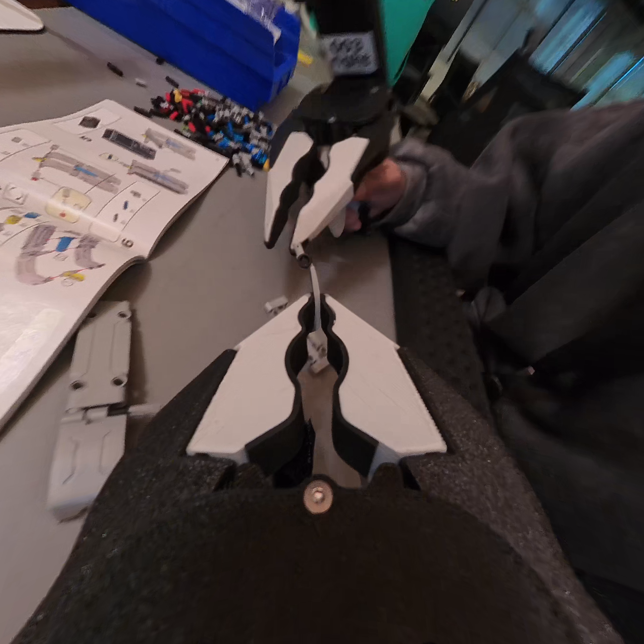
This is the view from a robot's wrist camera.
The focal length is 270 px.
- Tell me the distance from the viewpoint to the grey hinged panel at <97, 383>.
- 0.140 meters
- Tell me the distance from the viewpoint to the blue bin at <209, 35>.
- 0.359 meters
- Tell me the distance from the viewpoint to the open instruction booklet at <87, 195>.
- 0.199 meters
